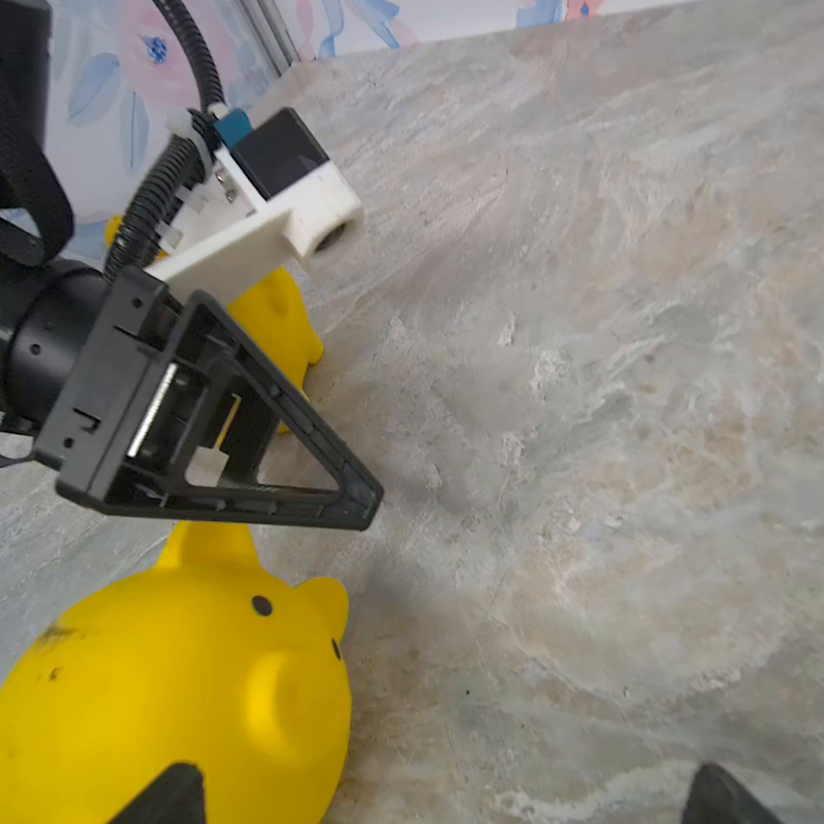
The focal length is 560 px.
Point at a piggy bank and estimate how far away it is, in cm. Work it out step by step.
Location: (189, 666)
Edge pixels: (3, 685), (335, 786)
Apparent size = √((335 - 3)² + (786 - 685)²) = 347 px
True size ≈ 10.2 cm
Depth = focal length · true size / apparent size = 560 · 10.2 / 347 = 16.5 cm
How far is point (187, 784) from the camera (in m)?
0.090
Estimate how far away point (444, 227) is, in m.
0.392
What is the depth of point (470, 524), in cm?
25.8
